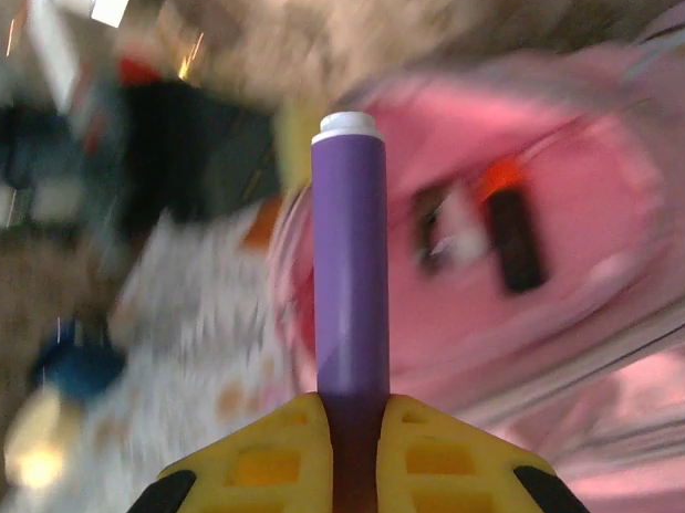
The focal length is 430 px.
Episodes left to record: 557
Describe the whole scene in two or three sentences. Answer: A yellow gripper holds a purple marker upright in the middle of the view. Behind it is a blurry pink container, possibly a bag, with a few small items inside, including a black and orange one. The rest of the background is out of focus, with a pale patterned surface and dark shapes on the left.
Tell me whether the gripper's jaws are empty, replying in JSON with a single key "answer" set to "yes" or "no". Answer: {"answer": "no"}
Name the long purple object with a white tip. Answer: It looks like a purple marker.
Need depth of the marker at (x=350, y=269) from the camera. Round it. Answer: roughly 0.08 m
depth of the spot at (x=103, y=175)
Round it. Answer: roughly 0.16 m
Estimate the distance from the camera to the spot at (x=371, y=194). Round it. Answer: roughly 0.08 m
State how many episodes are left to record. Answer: There are 557 episodes left to record.
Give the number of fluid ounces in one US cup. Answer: 8 US fluid ounces
